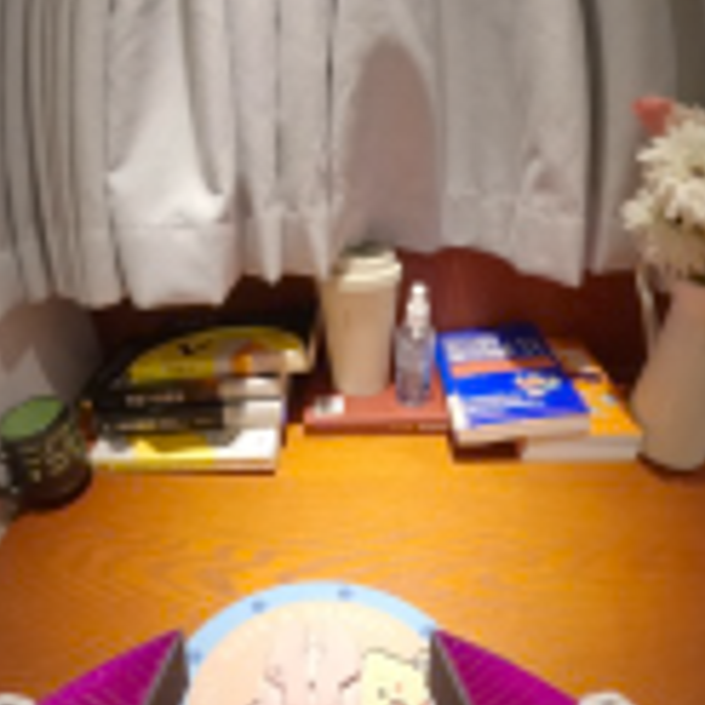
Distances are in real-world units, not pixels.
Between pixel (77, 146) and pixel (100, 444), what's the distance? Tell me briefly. The straight-line distance between pixel (77, 146) and pixel (100, 444) is 33.1 centimeters.
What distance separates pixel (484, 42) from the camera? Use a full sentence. From the viewpoint of this photo, pixel (484, 42) is 46.7 centimeters away.
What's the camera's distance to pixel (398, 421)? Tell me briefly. The camera depth at pixel (398, 421) is 53.7 centimeters.
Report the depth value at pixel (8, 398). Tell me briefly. By my estimate, pixel (8, 398) is 45.7 centimeters from the camera.
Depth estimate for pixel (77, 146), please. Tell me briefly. The distance between the lens and pixel (77, 146) is 35.7 centimeters.
